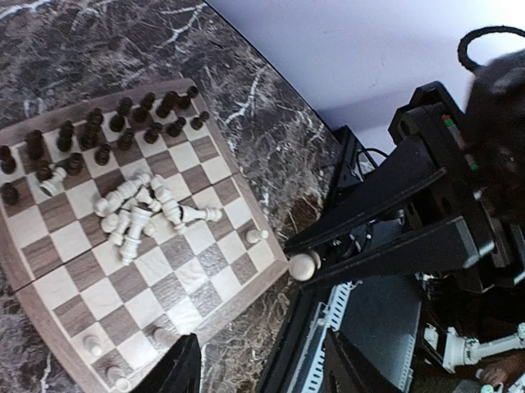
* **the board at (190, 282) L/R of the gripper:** Left.
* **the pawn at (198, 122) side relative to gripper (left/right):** Left.
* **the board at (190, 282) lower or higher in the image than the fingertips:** Higher.
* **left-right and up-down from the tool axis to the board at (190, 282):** 2.8 inches left; 4.1 inches down.
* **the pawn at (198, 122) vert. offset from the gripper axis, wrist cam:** 1.5 inches up.
